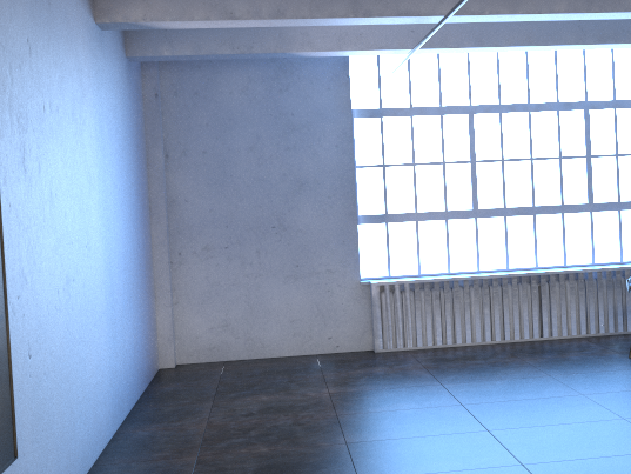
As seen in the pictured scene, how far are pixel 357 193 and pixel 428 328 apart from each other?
190cm

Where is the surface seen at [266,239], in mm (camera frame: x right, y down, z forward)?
(-590, 30, 12869)

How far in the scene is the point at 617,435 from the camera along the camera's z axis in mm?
7470

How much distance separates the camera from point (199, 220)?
12.8 meters

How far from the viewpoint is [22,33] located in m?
6.40

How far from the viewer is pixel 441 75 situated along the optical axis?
42.8 ft

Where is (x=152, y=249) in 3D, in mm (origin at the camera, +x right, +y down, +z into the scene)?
(-1898, 153, 12559)

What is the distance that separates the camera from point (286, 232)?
12.9 m

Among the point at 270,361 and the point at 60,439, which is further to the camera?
the point at 270,361

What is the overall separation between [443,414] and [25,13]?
15.0 ft

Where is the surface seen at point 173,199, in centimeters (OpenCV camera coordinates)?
(-169, -45, 1281)

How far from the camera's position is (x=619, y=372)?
10.1 m

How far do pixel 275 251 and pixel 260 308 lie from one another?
0.73 metres

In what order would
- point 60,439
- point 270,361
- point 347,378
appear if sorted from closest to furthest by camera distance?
point 60,439 < point 347,378 < point 270,361

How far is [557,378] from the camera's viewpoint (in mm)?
10051

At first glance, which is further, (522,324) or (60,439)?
(522,324)

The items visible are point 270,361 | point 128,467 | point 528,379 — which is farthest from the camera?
point 270,361

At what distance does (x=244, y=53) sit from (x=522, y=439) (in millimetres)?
5486

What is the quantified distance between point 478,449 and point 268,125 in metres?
6.41

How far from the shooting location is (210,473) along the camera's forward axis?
733 cm

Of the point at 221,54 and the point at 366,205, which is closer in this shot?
the point at 221,54

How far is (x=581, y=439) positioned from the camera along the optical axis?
7.45 m

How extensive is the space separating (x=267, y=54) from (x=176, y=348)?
150 inches
